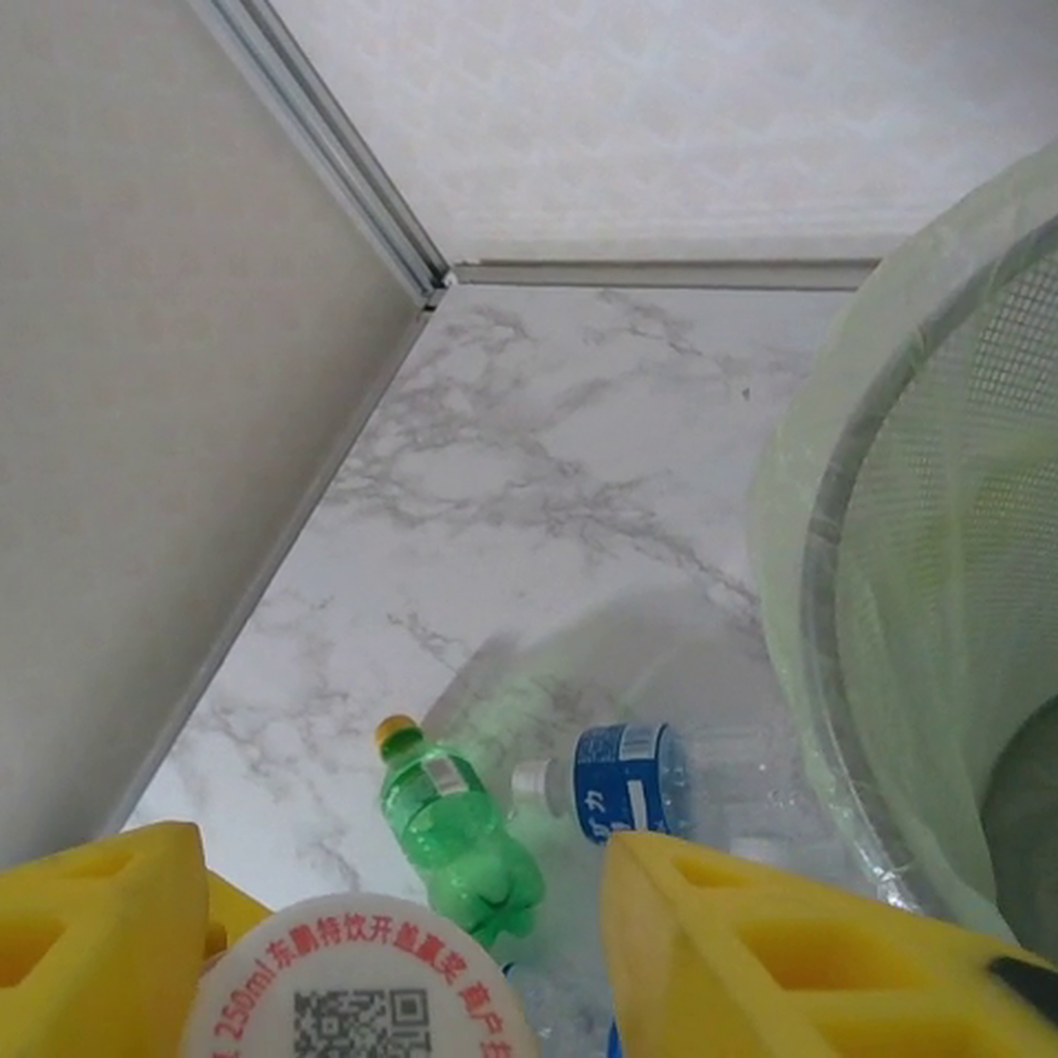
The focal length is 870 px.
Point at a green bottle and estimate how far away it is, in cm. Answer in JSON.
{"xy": [481, 876], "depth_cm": 46.3}
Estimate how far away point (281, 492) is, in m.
0.844
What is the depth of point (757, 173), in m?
0.589
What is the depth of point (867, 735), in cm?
19.4
